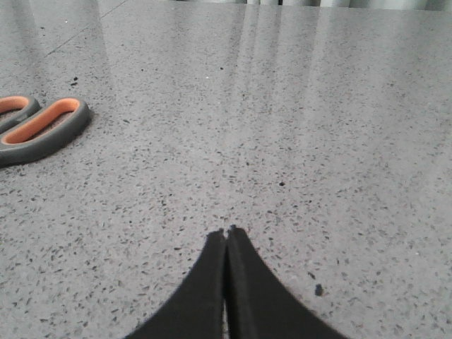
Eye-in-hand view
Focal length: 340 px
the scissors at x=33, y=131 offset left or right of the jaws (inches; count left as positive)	5.2
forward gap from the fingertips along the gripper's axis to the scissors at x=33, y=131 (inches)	5.3
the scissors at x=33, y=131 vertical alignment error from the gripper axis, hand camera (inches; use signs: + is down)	-0.3
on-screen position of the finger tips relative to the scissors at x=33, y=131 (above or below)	below
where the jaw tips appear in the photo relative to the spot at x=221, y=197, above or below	below
